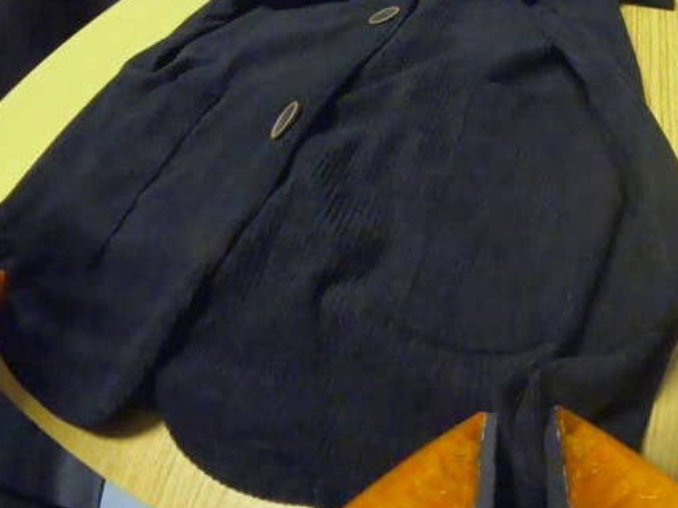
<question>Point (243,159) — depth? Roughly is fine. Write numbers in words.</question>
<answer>two hundred twenty-four millimetres</answer>
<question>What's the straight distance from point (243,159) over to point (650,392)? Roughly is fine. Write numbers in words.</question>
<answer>one hundred eighty-six millimetres</answer>
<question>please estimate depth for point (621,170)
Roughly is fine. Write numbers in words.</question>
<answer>one hundred sixty-three millimetres</answer>
